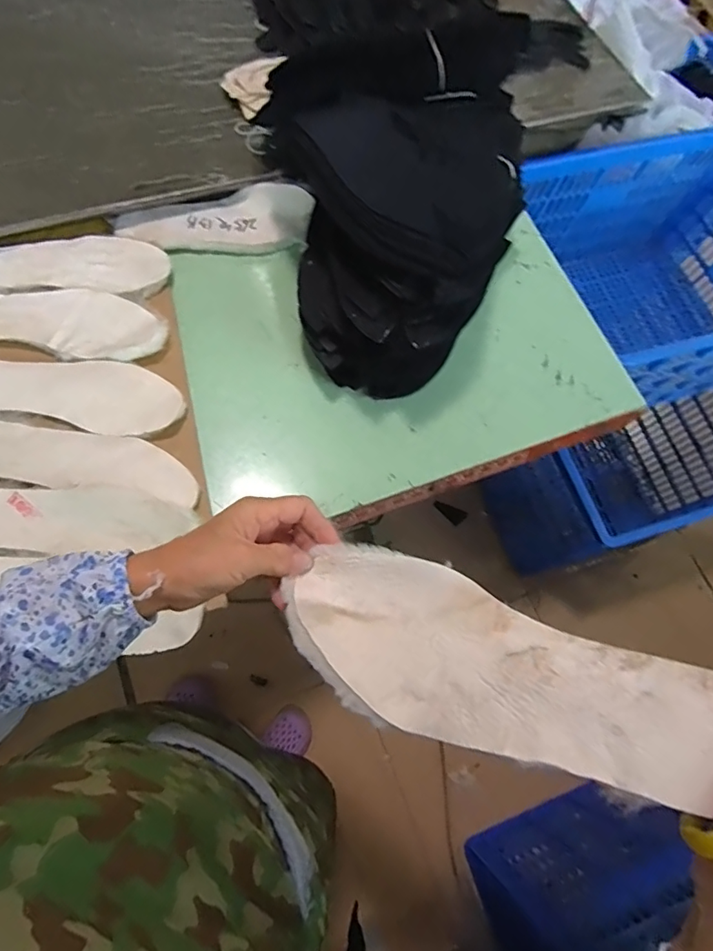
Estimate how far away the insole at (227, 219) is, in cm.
71.9
